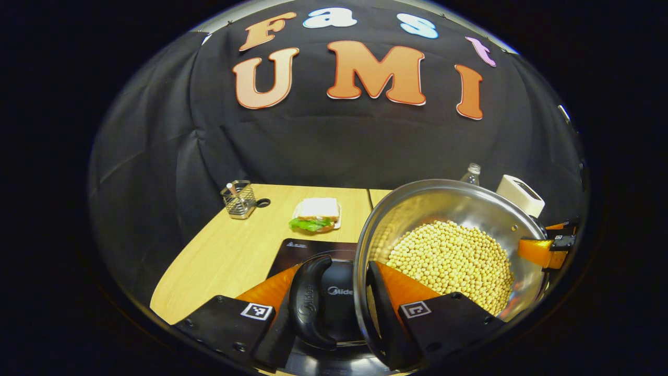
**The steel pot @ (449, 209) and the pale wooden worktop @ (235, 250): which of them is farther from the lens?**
pale wooden worktop

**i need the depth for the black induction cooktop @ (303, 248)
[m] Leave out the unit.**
0.318

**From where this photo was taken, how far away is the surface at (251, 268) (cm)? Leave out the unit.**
30.6

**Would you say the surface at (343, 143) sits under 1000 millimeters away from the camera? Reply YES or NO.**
YES

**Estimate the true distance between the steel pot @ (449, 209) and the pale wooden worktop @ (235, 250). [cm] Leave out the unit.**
46.7

